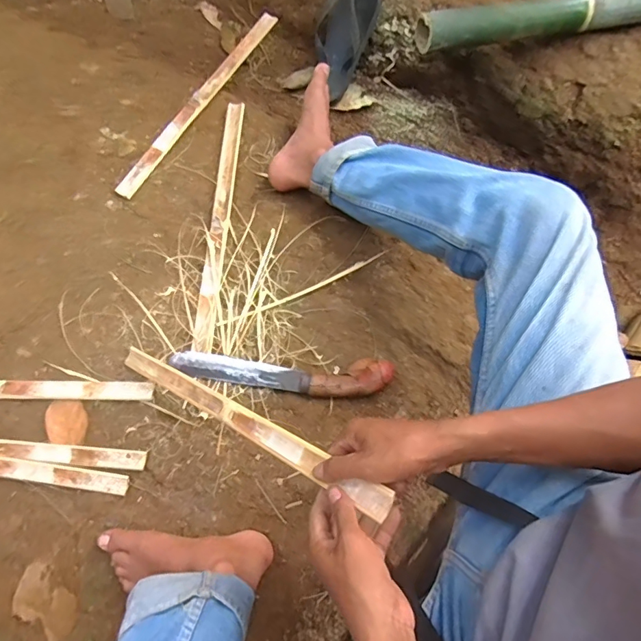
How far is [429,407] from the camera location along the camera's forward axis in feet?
2.376

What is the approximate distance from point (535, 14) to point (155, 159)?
28.15 inches

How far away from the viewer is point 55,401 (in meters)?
0.697

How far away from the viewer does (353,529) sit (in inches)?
15.17

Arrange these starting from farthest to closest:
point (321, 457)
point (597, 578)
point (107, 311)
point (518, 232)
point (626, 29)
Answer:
point (626, 29) > point (107, 311) > point (518, 232) > point (321, 457) > point (597, 578)

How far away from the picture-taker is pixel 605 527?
0.307m

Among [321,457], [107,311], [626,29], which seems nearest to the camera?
[321,457]

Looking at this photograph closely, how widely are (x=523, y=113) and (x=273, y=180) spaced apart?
0.515 m

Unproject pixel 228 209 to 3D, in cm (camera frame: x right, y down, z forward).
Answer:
(-16.1, -19.5, 79.9)

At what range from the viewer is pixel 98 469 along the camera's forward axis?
26.32 inches

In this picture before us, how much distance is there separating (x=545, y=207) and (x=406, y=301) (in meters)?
0.280

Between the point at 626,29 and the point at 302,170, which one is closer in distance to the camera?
the point at 302,170

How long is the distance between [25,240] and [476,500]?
792 millimetres

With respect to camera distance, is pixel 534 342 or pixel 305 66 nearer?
pixel 534 342

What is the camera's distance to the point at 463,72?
913 millimetres

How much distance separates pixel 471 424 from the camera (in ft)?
1.321

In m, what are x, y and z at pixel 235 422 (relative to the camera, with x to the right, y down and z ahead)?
(-0.101, 0.122, 0.543)

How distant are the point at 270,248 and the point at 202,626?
53.1 cm

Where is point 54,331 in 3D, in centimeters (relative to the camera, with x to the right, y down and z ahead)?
(-42.4, 1.7, 72.8)

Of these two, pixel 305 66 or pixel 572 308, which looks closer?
pixel 572 308

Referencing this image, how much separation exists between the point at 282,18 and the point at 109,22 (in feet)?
1.260

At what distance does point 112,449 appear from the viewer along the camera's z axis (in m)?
0.686

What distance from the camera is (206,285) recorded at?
74.7 cm
